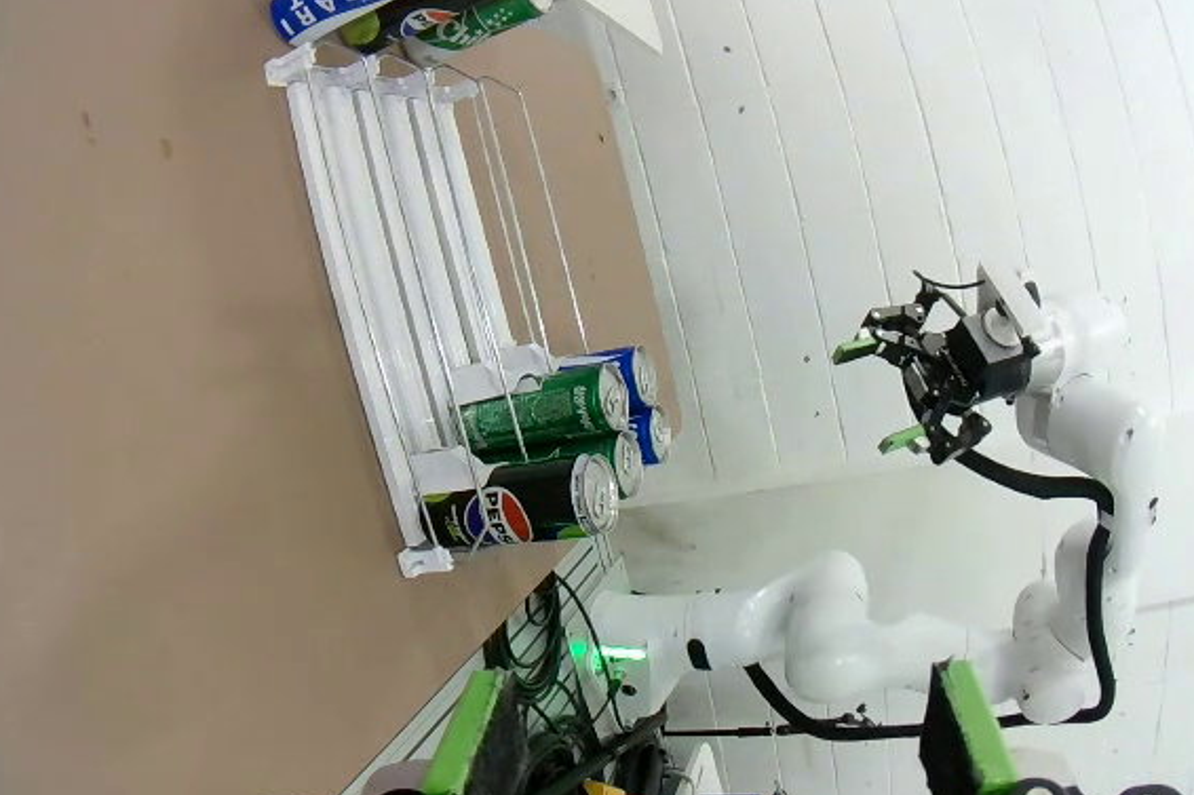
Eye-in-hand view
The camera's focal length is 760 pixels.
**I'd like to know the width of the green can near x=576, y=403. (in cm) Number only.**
4.3

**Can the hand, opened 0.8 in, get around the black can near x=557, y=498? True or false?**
false

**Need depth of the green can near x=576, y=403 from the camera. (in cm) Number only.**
54.3

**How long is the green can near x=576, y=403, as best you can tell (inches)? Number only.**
5.2

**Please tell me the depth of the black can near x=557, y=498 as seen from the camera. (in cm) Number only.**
48.7

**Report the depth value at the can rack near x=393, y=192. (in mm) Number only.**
556

